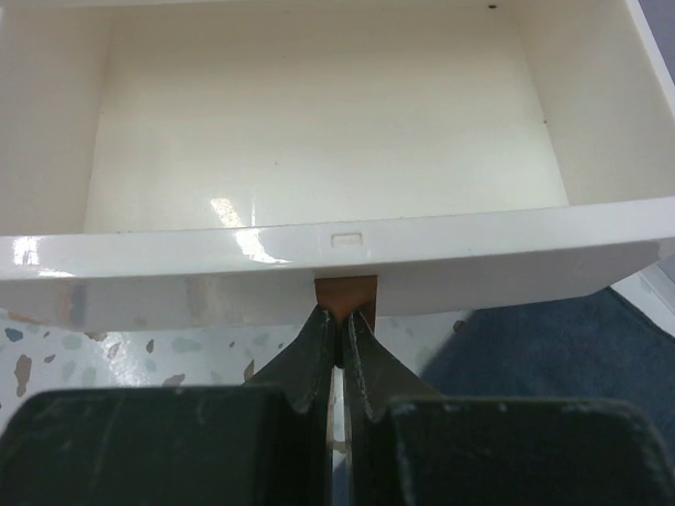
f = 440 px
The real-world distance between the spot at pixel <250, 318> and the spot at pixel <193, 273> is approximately 0.059 m.
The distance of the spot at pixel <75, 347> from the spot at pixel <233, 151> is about 0.234 m.
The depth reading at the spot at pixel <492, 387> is 0.326 m.
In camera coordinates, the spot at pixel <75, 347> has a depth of 0.338 m.
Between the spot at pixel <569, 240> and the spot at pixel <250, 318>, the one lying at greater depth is the spot at pixel <250, 318>.
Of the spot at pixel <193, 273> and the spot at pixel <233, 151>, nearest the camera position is the spot at pixel <193, 273>.
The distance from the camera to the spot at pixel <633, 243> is 0.131 m.
